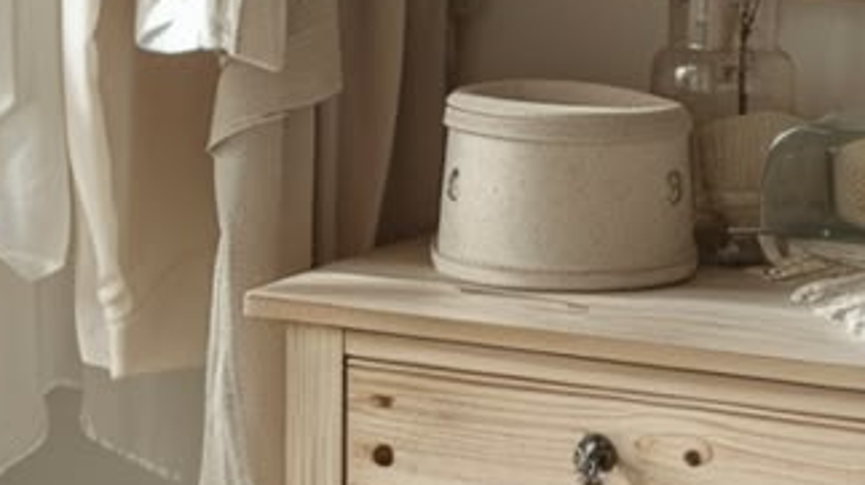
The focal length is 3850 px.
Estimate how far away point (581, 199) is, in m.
2.90
